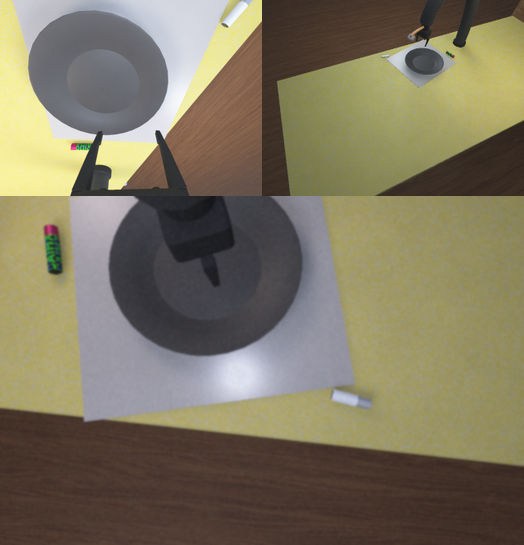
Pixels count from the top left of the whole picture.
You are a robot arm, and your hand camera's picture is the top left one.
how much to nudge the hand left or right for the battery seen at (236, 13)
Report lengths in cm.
Right by 16.7 cm
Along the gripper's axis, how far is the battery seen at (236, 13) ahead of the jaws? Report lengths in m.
Roughly 0.132 m
